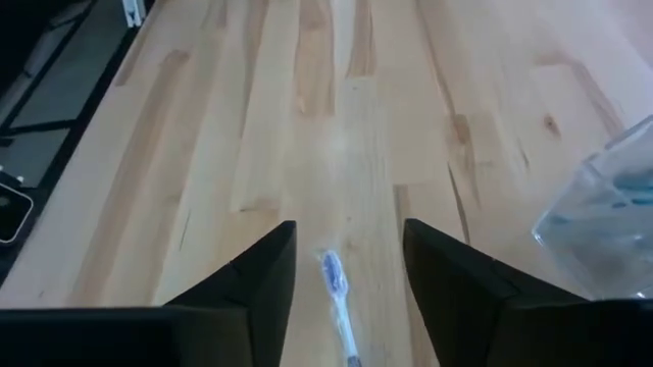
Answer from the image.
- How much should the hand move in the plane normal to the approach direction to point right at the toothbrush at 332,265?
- Shift 0.6 cm left and 8.0 cm down.
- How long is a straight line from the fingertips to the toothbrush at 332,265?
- The gap is 12.8 cm.
